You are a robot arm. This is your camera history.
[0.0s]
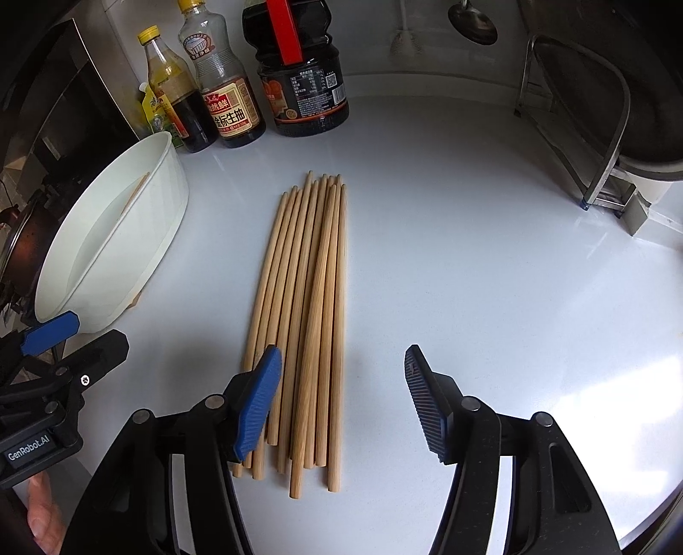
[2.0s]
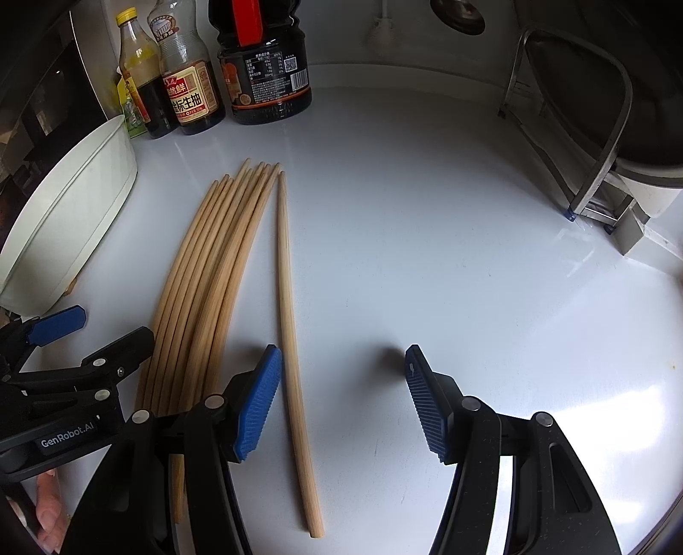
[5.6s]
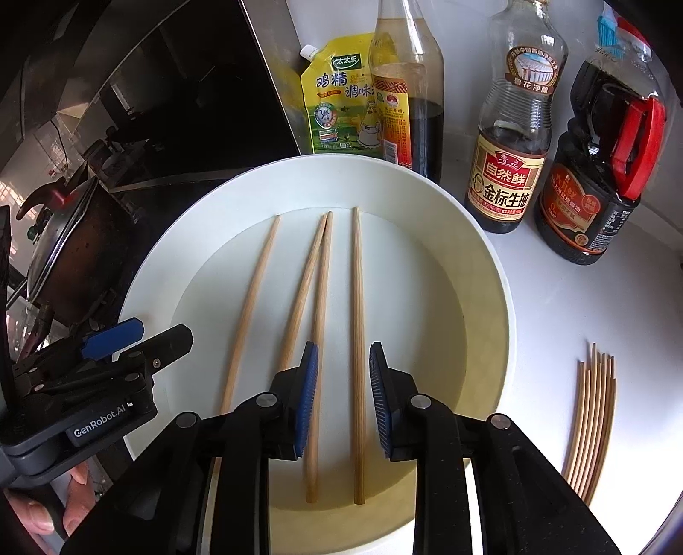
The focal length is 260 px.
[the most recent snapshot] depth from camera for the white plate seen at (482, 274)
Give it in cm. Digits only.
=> 14
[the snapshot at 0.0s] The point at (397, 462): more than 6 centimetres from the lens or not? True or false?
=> True.
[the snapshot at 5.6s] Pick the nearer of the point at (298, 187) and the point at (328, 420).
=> point at (328, 420)
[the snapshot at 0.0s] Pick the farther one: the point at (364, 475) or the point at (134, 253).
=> point at (134, 253)
